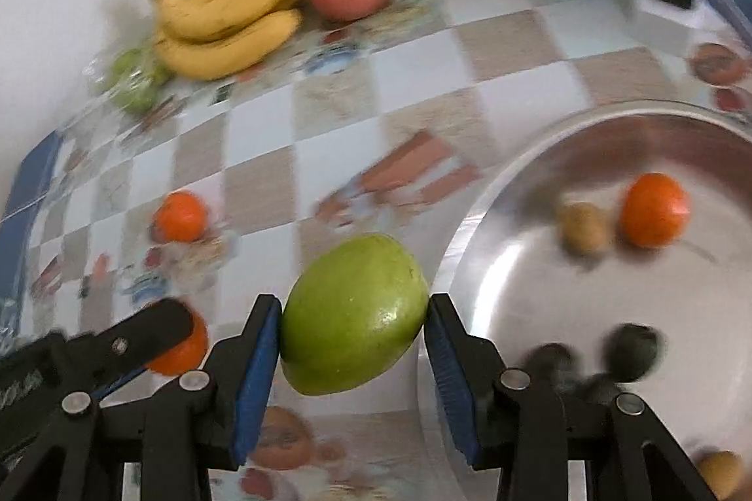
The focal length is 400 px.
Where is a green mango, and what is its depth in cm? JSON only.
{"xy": [354, 314], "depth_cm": 10.6}
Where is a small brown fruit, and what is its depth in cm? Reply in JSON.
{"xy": [582, 227], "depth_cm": 16.5}
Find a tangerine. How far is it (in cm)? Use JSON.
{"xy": [653, 208], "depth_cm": 14.3}
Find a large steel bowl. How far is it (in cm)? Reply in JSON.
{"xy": [489, 224], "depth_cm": 18.3}
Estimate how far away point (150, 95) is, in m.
0.410
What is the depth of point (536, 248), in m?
0.188
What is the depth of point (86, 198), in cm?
40.3
